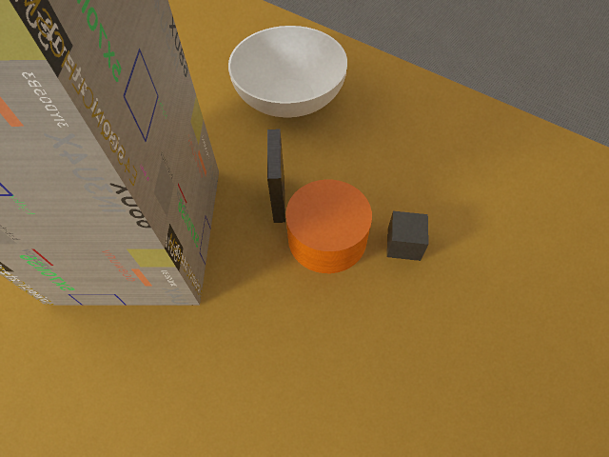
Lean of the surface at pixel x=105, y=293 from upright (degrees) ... 0
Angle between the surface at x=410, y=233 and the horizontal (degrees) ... 0
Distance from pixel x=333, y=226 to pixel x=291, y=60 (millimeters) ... 200
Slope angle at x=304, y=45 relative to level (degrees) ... 64
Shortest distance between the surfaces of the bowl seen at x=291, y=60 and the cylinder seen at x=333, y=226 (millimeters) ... 74
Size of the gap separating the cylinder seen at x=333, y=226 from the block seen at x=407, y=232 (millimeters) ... 15
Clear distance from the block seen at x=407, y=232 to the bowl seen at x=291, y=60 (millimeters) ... 112
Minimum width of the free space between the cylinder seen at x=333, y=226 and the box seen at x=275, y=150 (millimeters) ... 5
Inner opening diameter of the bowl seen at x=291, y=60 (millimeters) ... 97
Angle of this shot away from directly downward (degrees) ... 31
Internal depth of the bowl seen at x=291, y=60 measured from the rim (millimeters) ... 36
